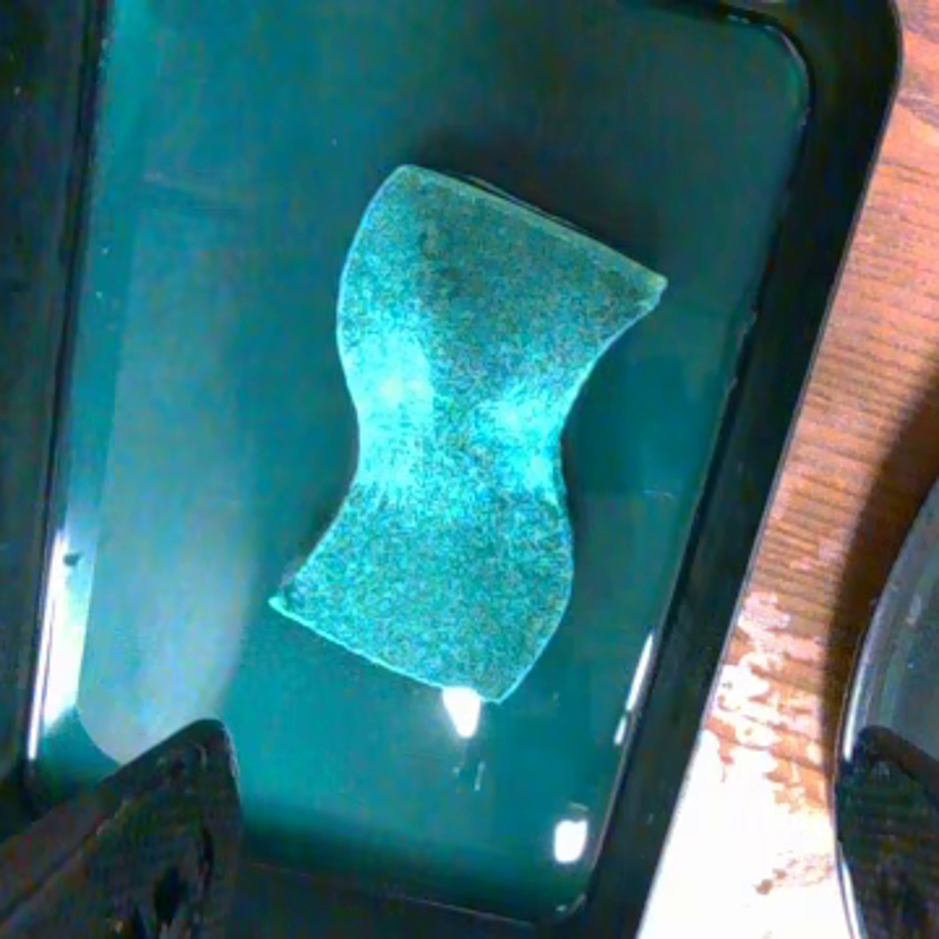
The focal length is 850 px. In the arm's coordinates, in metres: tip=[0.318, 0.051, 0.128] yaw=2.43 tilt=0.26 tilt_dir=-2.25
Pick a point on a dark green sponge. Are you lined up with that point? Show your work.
Dark green sponge: at (489, 301)
Where the gripper would land: (539, 504)
Gap right in the picture: about -0.012 m
Gap up in the picture: about 0.052 m
Picture right, in the arm's axes = (cos(yaw), sin(yaw)) = (cos(2.43), sin(2.43)) = (-0.757, 0.653)
Picture up, in the arm's axes = (-sin(yaw), cos(yaw)) = (-0.653, -0.757)
Move = gap right * picture right + gap up * picture up = -0.012 * (-0.757, 0.653) + 0.052 * (-0.653, -0.757) = (-0.025, -0.047) m
Target = tip + move = (0.318, 0.051) + (-0.025, -0.047) = (0.293, 0.004) m
Length of the move = sqrt((-0.025)^2 + (-0.047)^2) = 0.053 m
Lined up (within 0.02 m)? 0.053 >= 0.02, so no
